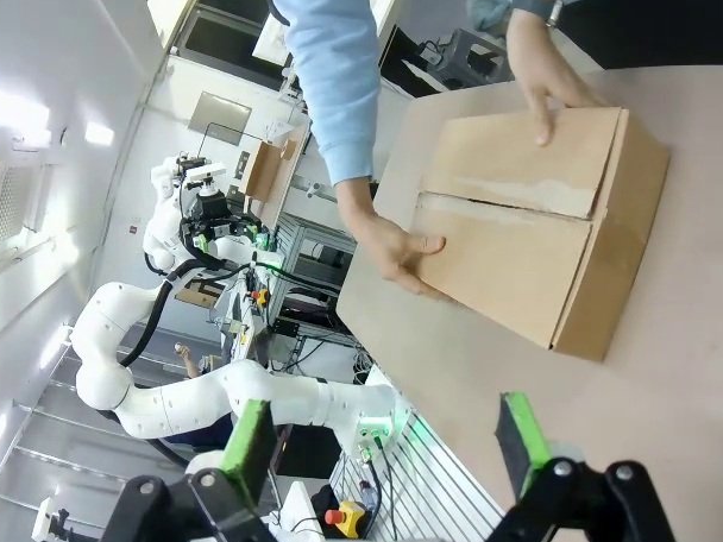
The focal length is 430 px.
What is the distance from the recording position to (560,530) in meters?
0.377

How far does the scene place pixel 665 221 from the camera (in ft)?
1.237

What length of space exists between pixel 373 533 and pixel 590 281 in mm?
834

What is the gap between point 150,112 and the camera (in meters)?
5.007

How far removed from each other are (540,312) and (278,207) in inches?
72.33

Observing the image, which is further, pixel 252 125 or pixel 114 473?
pixel 252 125

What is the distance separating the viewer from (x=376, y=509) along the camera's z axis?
0.900 meters

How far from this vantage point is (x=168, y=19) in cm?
447.7

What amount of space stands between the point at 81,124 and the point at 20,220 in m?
1.148

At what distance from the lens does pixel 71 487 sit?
253.7 centimetres

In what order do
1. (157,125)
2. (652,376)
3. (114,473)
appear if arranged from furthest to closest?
(157,125) > (114,473) > (652,376)

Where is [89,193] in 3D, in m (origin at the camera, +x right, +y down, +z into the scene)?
(-2.864, -0.828, 3.846)

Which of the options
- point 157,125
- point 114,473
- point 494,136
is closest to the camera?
point 494,136

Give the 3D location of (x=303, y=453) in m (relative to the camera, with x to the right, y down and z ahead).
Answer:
(-0.324, 1.021, 2.240)

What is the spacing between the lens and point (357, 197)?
581 mm

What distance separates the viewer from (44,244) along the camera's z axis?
294.1 cm

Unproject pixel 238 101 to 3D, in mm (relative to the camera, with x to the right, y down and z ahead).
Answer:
(-1695, -2335, 5437)

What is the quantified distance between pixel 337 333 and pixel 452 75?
151.0cm

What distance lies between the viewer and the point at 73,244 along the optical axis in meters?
3.715

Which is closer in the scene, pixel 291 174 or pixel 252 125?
pixel 291 174

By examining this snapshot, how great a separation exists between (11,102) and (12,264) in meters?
1.171

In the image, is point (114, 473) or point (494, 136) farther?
point (114, 473)

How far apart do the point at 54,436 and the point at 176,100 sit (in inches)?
172.07
